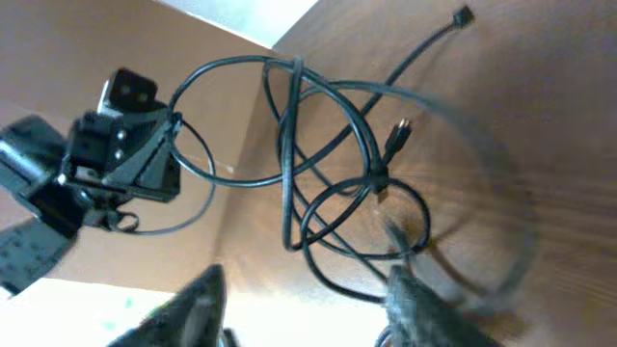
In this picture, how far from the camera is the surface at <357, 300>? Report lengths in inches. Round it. 12 inches
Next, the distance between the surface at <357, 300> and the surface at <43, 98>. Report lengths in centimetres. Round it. 89 centimetres
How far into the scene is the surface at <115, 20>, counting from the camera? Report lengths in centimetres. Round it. 83 centimetres
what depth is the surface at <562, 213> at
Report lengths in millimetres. 177 millimetres
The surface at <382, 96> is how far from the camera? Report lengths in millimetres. 371 millimetres
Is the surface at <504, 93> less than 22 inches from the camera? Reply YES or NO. YES
